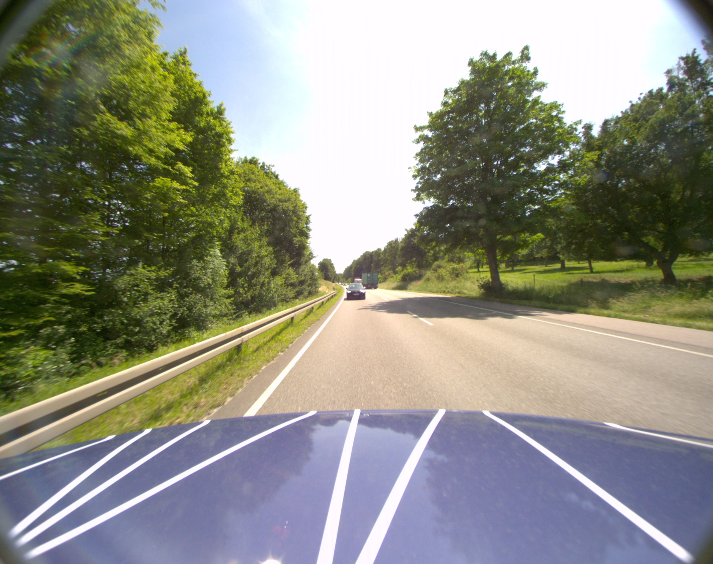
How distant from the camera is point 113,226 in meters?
8.63

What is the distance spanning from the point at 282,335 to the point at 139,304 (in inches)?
158

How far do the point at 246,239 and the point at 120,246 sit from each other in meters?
7.31

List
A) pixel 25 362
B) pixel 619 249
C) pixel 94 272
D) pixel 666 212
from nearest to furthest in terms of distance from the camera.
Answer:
1. pixel 25 362
2. pixel 94 272
3. pixel 666 212
4. pixel 619 249

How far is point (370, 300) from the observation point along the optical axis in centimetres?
2366

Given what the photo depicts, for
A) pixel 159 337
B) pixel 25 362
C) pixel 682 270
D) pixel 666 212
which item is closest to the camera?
pixel 25 362

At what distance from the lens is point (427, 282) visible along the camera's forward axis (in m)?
41.9

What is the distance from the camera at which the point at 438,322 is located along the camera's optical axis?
1008cm

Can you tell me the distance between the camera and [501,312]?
1214cm

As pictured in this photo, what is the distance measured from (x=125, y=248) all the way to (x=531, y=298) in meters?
22.8

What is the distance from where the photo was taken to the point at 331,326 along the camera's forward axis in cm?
975

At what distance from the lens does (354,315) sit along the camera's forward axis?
12.7 m

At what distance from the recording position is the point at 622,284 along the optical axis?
22.2m

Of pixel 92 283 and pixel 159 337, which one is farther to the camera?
pixel 159 337

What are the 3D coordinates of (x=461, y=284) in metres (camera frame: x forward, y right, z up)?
(31.19, 12.86, 0.01)

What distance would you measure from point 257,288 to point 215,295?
3833mm

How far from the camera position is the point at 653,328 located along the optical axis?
27.8ft

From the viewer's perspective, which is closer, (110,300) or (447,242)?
(110,300)

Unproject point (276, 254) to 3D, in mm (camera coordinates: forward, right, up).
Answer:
(16963, -5483, 2019)

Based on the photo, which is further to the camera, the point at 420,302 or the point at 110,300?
the point at 420,302

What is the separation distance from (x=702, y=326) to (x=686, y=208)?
13.7 metres

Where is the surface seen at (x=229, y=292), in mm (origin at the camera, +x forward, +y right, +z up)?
(12363, -6329, -351)

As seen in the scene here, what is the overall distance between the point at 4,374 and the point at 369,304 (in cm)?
1614
